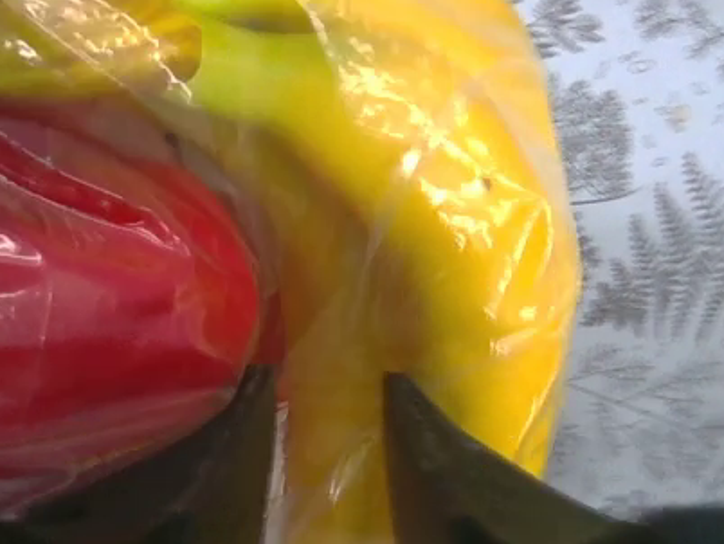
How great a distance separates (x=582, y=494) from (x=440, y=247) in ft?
0.816

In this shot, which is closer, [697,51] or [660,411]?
[697,51]

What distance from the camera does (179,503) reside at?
0.247ft

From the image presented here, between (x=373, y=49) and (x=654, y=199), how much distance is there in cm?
20.9

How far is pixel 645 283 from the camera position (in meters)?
0.329

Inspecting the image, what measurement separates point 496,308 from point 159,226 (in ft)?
0.321

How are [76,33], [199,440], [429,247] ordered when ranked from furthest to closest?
[76,33] > [429,247] > [199,440]

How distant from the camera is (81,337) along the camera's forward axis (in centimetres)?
19.6

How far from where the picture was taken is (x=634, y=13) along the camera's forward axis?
28.7cm

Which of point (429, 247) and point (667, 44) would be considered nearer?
point (429, 247)

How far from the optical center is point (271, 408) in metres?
0.147

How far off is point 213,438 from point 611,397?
0.280 meters

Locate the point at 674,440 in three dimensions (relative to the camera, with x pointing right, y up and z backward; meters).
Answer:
(0.162, -0.087, -0.369)

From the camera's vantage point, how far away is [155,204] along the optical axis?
195mm

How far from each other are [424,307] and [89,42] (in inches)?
4.34

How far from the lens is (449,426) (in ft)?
0.353

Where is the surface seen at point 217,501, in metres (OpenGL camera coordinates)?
(-0.017, -0.027, -0.082)

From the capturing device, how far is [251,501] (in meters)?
0.115

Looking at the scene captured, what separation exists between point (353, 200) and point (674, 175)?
0.219 meters

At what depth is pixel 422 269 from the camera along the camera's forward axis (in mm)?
150

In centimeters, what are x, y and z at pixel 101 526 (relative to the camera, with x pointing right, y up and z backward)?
(-2.5, -2.5, -6.6)

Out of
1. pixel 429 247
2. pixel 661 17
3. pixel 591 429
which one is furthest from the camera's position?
pixel 591 429

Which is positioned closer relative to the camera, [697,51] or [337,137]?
[337,137]
